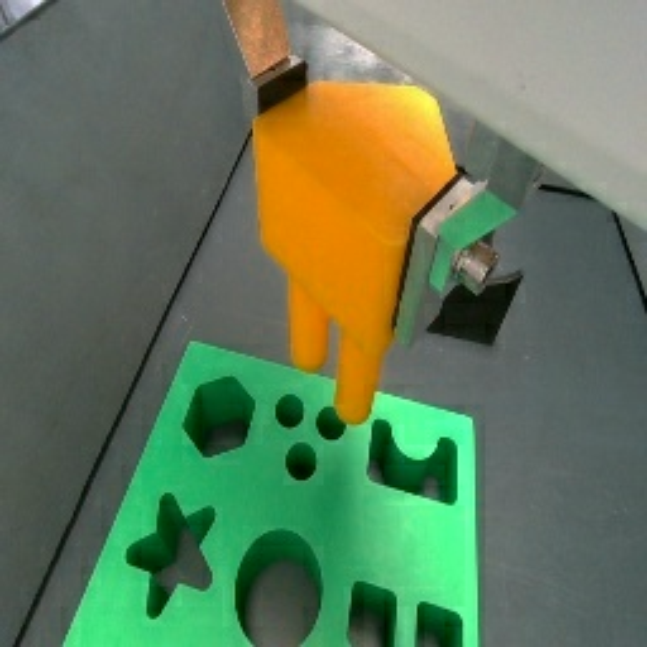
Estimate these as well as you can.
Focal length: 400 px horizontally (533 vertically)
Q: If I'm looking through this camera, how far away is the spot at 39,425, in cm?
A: 29.3 cm
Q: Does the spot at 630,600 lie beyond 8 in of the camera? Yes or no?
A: Yes
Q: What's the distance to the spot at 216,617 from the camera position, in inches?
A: 9.0 in
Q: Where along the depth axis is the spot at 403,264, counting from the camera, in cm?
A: 11.4 cm
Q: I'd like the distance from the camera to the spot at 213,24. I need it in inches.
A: 21.1 in
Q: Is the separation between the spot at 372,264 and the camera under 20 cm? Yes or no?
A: Yes
